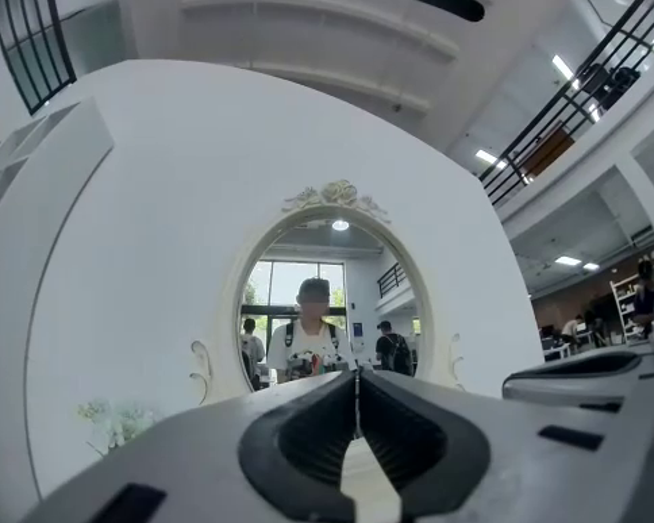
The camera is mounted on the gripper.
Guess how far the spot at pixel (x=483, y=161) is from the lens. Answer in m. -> 3.992 m
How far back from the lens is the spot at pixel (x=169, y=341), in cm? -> 36.5 cm
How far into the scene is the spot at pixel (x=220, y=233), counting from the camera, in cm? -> 49.9 cm
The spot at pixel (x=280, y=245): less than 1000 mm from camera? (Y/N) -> Y
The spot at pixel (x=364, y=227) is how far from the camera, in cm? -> 59.0 cm
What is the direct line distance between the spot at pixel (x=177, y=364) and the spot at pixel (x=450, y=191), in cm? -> 112.3 cm
